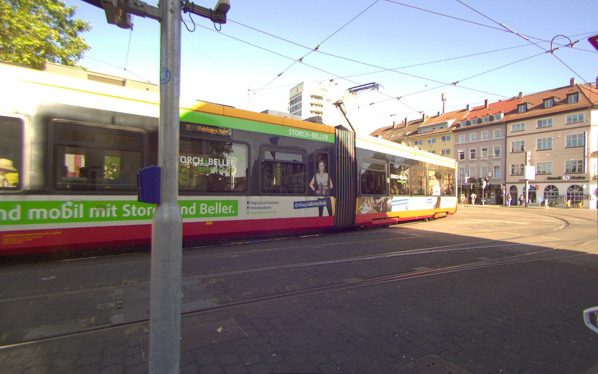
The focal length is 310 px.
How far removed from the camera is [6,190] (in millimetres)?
4935

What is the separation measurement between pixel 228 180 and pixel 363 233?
4610mm

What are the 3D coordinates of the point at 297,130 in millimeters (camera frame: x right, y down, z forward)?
(-100, -1572, 8499)

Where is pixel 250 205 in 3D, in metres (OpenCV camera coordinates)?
(-1.25, 0.39, 7.60)

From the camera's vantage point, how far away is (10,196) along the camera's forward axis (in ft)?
16.3

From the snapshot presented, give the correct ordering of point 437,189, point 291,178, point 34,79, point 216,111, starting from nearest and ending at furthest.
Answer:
point 34,79 < point 216,111 < point 291,178 < point 437,189

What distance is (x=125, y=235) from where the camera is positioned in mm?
5979

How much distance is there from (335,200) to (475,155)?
6018 cm

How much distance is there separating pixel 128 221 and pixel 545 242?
1061 cm

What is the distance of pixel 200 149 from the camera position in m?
9.28

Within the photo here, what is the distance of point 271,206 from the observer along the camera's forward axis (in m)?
7.96

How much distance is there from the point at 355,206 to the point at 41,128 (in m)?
8.44

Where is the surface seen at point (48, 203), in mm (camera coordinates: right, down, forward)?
(-4345, 231, 5272)

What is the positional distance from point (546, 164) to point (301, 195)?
189ft

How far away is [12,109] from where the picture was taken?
5052mm

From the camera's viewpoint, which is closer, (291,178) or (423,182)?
(291,178)

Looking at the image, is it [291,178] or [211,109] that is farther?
[291,178]

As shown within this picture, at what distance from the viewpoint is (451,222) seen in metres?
13.3

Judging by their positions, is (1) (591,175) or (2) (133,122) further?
(1) (591,175)

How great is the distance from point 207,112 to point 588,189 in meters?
58.2

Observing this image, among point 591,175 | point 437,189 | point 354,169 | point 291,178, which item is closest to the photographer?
point 354,169

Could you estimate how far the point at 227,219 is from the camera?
7254 millimetres

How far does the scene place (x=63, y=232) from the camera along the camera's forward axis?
17.7 ft
